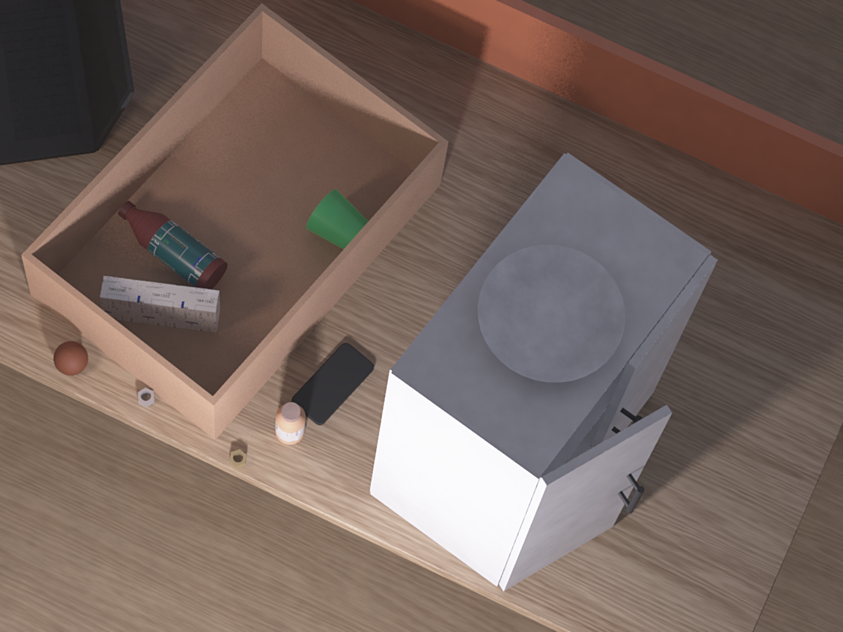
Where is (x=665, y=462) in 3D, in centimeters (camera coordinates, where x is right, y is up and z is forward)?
(40.3, -24.2, 380.4)

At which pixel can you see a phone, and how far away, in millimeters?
[333, 383], 3805 millimeters

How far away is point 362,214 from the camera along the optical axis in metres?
3.927

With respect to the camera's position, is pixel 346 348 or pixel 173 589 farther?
pixel 173 589

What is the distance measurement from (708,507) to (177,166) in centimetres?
106.7

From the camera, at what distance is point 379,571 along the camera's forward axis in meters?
4.348

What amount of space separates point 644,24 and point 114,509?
4.937 ft

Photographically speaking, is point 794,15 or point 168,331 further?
point 794,15

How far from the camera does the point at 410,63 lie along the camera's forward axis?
404.3 centimetres

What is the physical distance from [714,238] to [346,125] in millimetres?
663

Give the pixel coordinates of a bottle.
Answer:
(175, 246)

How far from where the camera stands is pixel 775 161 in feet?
12.801

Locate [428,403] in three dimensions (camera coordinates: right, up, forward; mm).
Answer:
(9, -122, 3217)

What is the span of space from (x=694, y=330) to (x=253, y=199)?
782mm

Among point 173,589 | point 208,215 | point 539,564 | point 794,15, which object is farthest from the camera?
point 794,15

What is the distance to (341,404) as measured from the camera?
379.7 cm

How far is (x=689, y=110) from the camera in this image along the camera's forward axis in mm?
3883

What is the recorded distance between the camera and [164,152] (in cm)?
390.7

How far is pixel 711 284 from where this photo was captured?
3.928 metres
